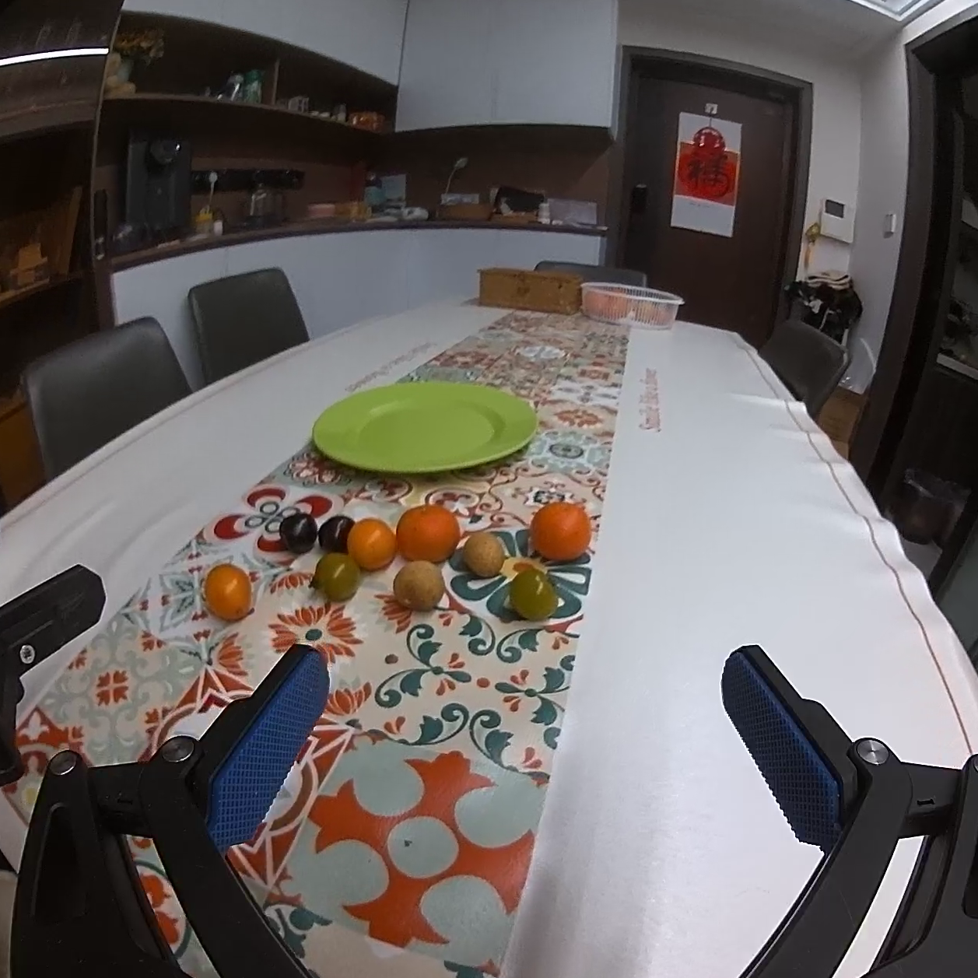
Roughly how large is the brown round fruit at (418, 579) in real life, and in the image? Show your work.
Real size ≈ 2.8 cm
Edges: (418, 561), (418, 611)
Apparent size = 611 - 561 = 50 px
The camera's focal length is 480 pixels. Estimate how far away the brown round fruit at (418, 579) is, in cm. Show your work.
Distance from the camera = focal length * real size / apparent size = 480 * 2.8 / 50 = 26.9 cm
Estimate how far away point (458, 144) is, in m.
1.91
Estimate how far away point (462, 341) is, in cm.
81.3
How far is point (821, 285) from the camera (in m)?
1.72
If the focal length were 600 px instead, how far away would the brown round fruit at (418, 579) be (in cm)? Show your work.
Distance from the camera = focal length * real size / apparent size = 600 * 2.8 / 50 = 33.6 cm
